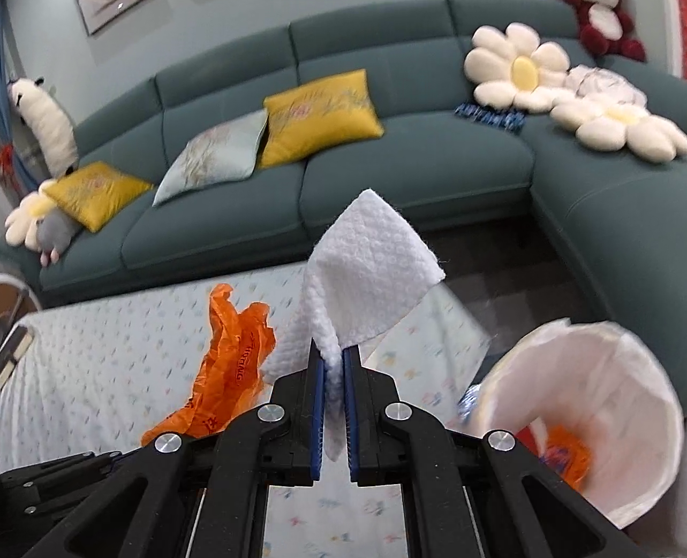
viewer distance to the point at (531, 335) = 33.7 cm
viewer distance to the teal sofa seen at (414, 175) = 85.9 cm
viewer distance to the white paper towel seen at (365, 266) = 10.7 cm
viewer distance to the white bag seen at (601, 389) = 32.3 cm
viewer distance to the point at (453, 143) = 88.2 cm
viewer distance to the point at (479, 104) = 110.4 cm
